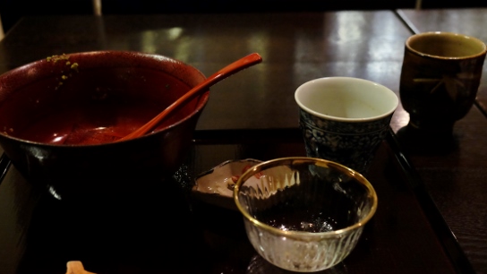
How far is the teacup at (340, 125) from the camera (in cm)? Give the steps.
Opposite edges: (295, 101), (398, 101)
Physical size parallel to the image plane ≈ 8.8 cm
Size in pixels = 398 - 295 = 103 px
Focal length ≈ 540 px
Depth = focal length * physical size / size in pixels = 540 * 8.8 / 103 = 46.1 cm
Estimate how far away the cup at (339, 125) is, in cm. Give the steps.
Opposite edges: (295, 100), (398, 100)
Physical size parallel to the image plane ≈ 8.8 cm
Size in pixels = 398 - 295 = 103 px
Depth = focal length * physical size / size in pixels = 540 * 8.8 / 103 = 46.1 cm
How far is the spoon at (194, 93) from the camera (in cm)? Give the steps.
Opposite edges: (120, 141), (259, 54)
Physical size parallel to the image plane ≈ 12.8 cm
Size in pixels = sqrt((259 - 120)^2 + (141 - 54)^2) = 164 px
Depth = focal length * physical size / size in pixels = 540 * 12.8 / 164 = 42.1 cm
